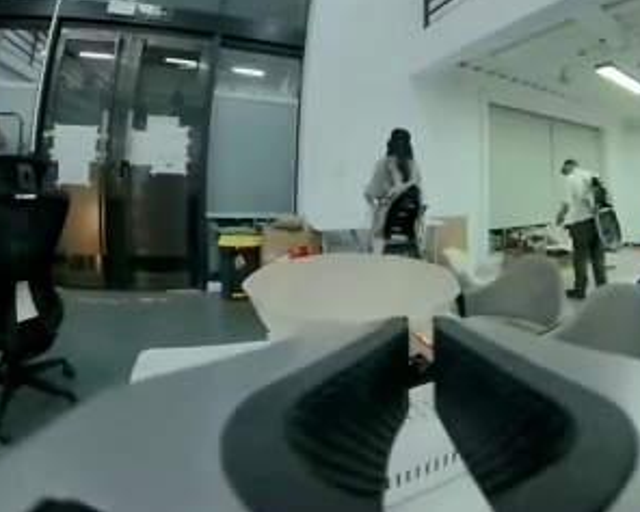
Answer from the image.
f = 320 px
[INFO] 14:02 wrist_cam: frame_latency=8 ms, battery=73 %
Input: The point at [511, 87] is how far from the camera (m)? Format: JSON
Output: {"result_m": 3.29}
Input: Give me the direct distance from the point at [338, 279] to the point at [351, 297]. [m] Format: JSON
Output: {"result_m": 0.04}
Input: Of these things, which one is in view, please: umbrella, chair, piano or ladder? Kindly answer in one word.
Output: Chair
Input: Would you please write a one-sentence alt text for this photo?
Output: A gripper's dark jaws point toward a round white table in a bright indoor space, with two people standing in the background.
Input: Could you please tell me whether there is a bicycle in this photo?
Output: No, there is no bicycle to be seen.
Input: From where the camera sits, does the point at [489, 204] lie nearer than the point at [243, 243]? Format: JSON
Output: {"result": false}
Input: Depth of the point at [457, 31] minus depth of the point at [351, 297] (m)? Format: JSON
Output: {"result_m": 1.60}
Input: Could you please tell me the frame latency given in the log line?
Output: 8 ms
